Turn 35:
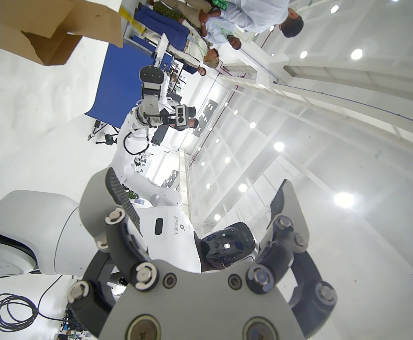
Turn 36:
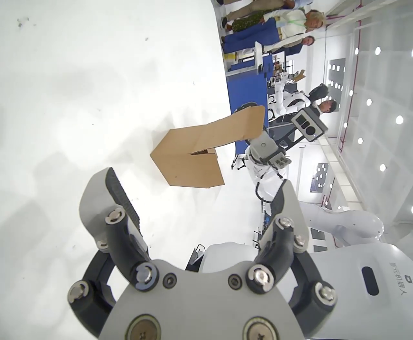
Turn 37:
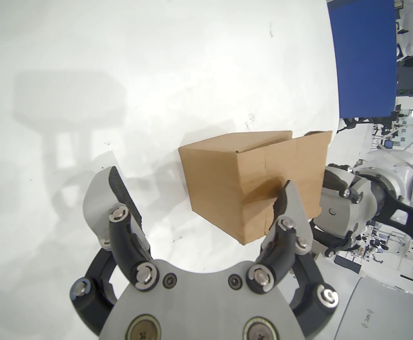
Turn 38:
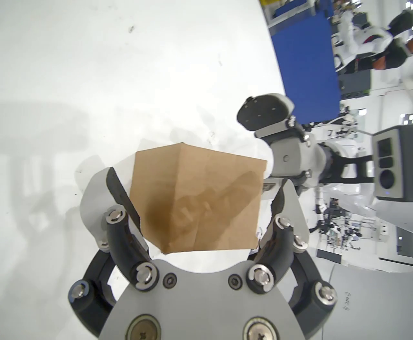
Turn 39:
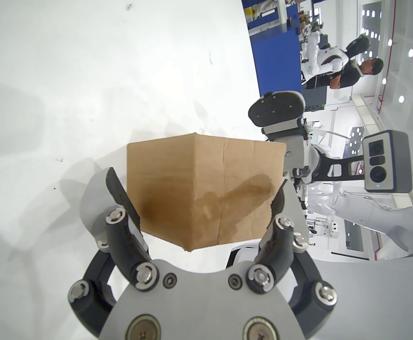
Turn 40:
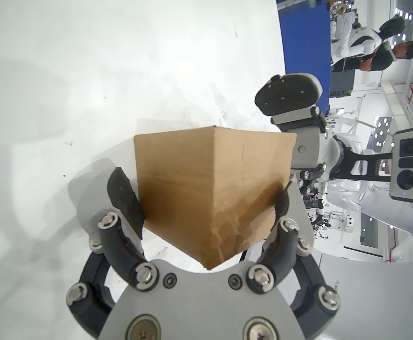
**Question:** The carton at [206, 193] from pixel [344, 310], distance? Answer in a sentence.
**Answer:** The Euclidean distance from the carton at [206, 193] to pixel [344, 310] measures 50 cm.

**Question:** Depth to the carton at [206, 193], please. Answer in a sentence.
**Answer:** The picture puts the carton at [206, 193] at a depth of 8 cm.

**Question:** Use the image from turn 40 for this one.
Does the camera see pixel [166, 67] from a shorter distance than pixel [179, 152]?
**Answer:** no

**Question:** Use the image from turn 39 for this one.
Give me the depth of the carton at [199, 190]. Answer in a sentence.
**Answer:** The range from the camera to the carton at [199, 190] is 10 cm.

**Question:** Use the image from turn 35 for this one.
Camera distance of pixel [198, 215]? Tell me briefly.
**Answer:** The depth at pixel [198, 215] is 736 cm.

